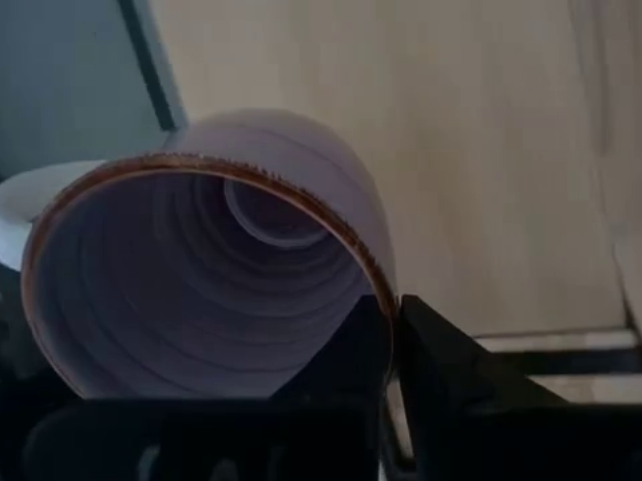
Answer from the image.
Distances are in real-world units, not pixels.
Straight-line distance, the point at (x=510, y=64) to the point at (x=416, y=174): 5.9 centimetres.
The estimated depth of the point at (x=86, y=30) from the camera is 162.4 centimetres.
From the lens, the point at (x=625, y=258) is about 28.5 centimetres away.
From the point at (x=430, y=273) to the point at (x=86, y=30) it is 184.5 centimetres.
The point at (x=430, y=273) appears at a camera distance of 20.5 centimetres.
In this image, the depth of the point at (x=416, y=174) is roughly 19.6 centimetres.
